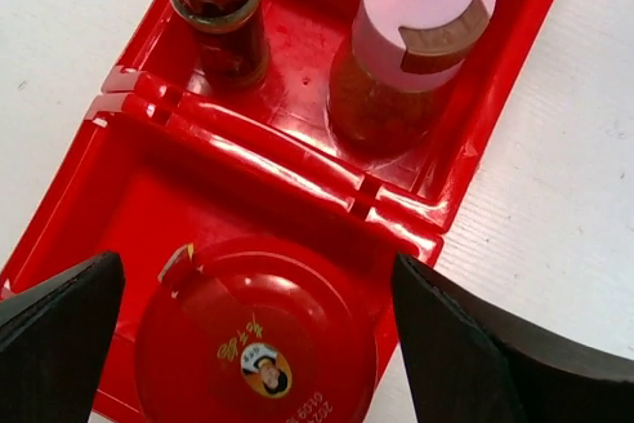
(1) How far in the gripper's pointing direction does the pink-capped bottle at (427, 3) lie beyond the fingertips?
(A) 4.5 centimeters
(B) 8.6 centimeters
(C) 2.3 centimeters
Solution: B
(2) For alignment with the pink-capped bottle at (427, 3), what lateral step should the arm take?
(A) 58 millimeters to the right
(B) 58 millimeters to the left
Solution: A
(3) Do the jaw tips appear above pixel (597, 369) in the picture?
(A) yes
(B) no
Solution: A
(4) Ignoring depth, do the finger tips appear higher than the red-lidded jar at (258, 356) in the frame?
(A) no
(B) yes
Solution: B
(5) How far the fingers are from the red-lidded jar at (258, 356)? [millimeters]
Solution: 28 millimeters.
